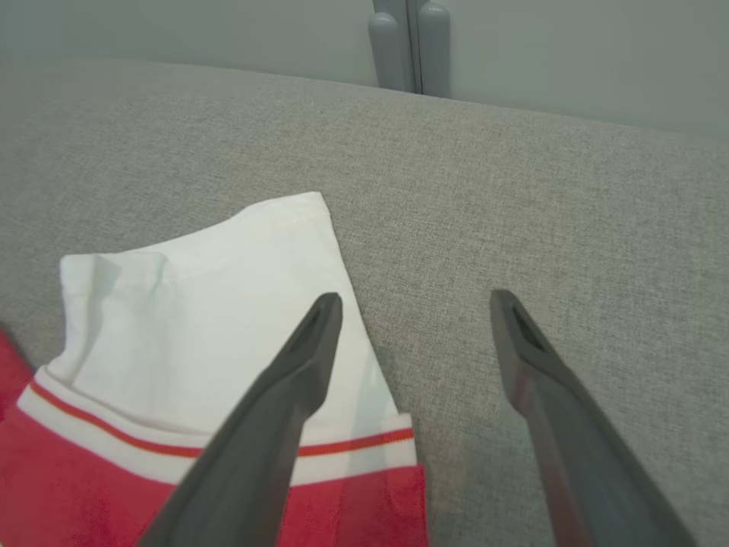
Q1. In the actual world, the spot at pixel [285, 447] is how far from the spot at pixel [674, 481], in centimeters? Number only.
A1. 14.4

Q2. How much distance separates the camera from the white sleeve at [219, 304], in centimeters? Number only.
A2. 17.3

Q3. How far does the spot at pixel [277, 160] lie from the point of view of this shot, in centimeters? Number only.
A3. 21.1

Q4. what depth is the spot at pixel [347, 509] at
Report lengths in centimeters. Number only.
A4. 13.1

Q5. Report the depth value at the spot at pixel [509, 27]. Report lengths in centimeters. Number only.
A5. 40.6

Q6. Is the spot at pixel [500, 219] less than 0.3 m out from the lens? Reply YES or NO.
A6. YES

